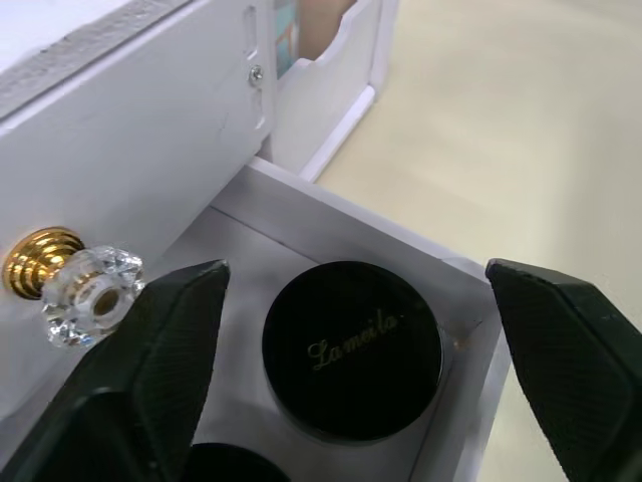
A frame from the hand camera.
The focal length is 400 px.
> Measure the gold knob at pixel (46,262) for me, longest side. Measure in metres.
Roughly 0.013 metres at its longest.
